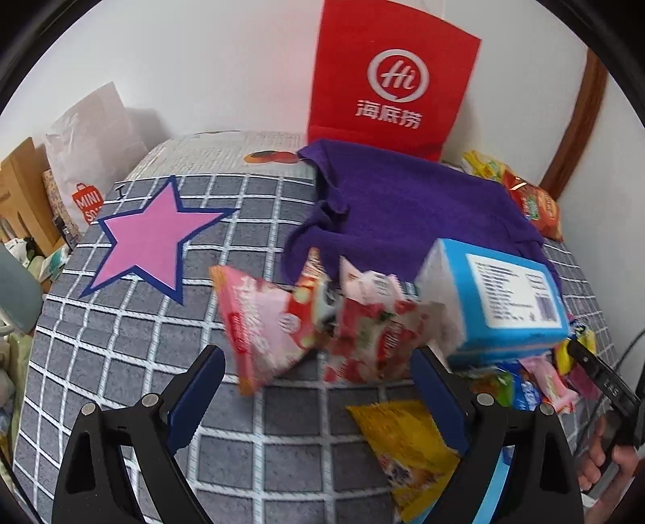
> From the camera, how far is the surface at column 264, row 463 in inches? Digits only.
4.7
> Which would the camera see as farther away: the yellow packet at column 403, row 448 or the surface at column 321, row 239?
surface at column 321, row 239
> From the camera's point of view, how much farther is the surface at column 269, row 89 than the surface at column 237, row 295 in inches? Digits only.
8.1
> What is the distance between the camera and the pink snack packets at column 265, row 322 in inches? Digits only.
5.1
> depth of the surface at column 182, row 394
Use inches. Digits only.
2.7
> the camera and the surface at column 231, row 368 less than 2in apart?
no
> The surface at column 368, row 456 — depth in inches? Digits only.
5.0
